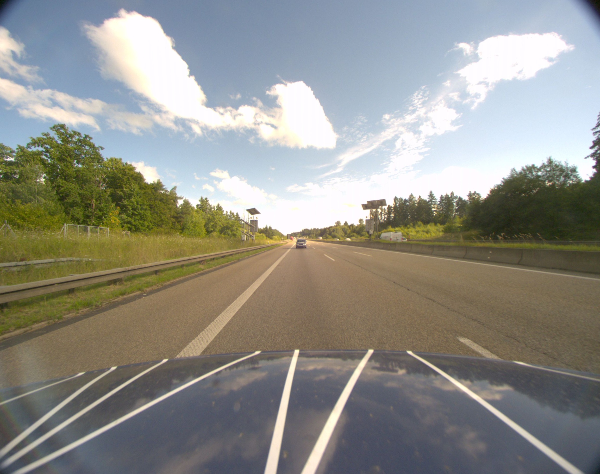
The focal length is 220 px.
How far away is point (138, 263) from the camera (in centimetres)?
1124

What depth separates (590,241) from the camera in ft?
71.8

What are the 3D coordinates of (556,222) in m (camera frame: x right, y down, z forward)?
(34.54, -1.89, 29.92)

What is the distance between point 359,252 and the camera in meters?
23.6

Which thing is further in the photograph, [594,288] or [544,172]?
[544,172]

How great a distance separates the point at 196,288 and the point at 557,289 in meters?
11.5

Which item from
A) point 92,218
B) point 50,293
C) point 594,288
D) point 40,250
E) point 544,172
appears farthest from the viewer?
point 92,218

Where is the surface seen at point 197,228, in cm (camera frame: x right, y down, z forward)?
(-3461, -271, 7346)

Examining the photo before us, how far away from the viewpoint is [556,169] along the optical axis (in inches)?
1271

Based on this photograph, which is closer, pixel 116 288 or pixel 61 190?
pixel 116 288

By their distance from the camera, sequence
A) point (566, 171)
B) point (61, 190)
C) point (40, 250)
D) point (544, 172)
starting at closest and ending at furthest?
point (40, 250) < point (566, 171) < point (544, 172) < point (61, 190)

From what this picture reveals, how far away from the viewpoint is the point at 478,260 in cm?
1321

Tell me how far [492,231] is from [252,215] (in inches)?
1633

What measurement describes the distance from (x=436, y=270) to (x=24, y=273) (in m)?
15.7

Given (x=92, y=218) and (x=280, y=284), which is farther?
(x=92, y=218)

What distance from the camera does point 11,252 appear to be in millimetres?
8370

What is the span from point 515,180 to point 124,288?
46.2 m

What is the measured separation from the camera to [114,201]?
5020 cm

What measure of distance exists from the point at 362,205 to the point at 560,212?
24.5 metres

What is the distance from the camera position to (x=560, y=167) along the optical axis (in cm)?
2934

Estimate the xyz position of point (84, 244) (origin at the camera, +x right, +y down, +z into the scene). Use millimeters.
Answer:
(-11309, 396, 11319)

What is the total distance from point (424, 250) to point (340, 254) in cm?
725

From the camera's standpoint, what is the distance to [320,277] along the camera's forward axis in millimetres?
9438
